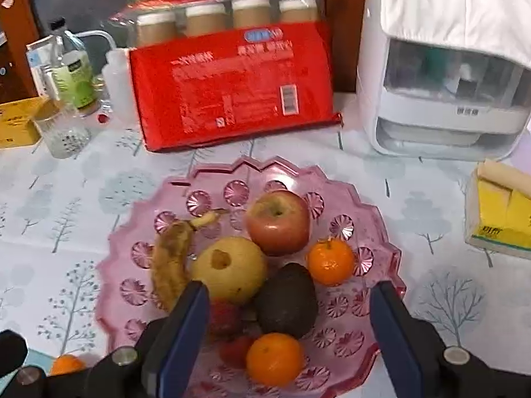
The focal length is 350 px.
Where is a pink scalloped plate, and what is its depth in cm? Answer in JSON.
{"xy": [339, 348], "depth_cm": 27.0}
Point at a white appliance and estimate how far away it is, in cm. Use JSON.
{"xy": [463, 34], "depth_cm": 31.2}
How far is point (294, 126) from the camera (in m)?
0.502
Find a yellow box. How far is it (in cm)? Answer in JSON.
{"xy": [7, 127], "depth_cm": 49.9}
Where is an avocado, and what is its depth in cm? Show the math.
Pixel: (286, 299)
Edge pixels: (256, 307), (315, 296)
Size in the image = √((315 - 256)² + (307 - 296)²) = 60 px
True size ≈ 5.2 cm
Depth = focal length × true size / size in the image = 350 × 5.2 / 60 = 30.3 cm
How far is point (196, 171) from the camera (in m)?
0.371
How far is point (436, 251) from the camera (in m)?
0.381
